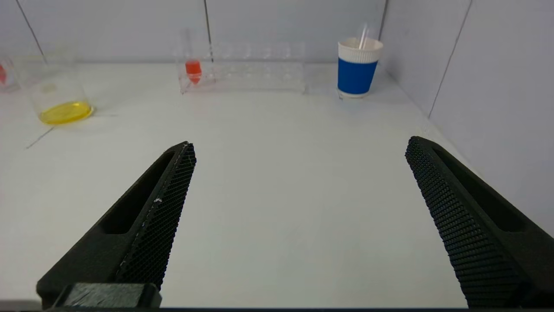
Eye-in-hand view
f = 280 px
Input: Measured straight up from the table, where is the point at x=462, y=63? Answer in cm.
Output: 9.9 cm
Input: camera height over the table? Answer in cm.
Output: 22.1 cm
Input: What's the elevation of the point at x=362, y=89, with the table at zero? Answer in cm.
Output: 1.8 cm
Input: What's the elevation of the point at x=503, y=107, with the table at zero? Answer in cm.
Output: 8.2 cm
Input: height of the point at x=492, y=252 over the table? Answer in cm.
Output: 15.8 cm
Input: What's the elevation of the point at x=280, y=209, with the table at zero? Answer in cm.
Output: 0.0 cm
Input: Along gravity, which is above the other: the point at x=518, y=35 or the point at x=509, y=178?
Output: The point at x=518, y=35
